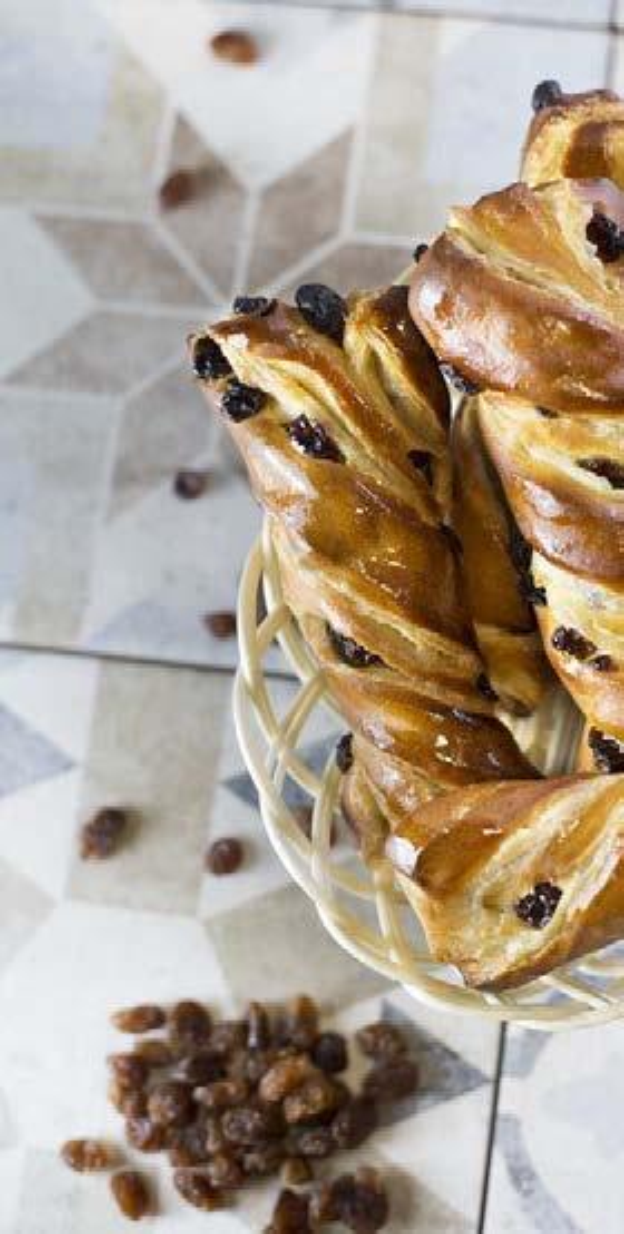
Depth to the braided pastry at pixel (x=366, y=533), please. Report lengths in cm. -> Around 72.9 cm.
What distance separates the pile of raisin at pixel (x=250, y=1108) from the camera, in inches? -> Looks like 32.1 in.
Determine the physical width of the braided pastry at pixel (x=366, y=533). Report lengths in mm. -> 42 mm or so.
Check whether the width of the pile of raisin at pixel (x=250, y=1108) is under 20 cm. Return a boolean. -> true
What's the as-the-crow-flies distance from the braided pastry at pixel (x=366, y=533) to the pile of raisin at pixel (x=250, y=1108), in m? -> It comes to 0.178 m.
